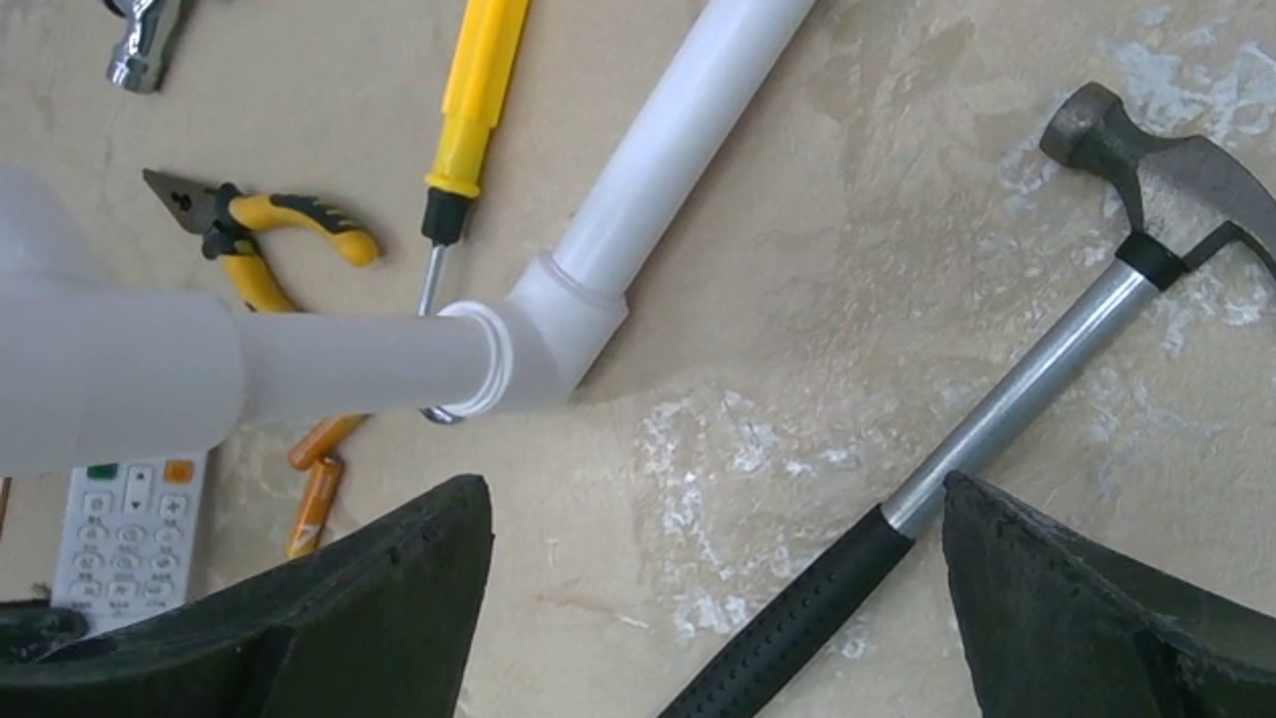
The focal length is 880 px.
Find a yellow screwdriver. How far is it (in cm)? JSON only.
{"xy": [496, 7], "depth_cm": 29.5}
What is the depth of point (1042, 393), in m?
0.215
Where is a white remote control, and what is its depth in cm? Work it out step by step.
Position in the image: (132, 506)
Edges: (64, 529), (193, 552)
Size in pixels = √((193 - 64)² + (552 - 529)²) = 131 px
True size ≈ 5.0 cm
Depth = focal length · true size / size in pixels = 880 · 5.0 / 131 = 33.6 cm
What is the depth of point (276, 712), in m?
0.076
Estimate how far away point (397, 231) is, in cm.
33.3
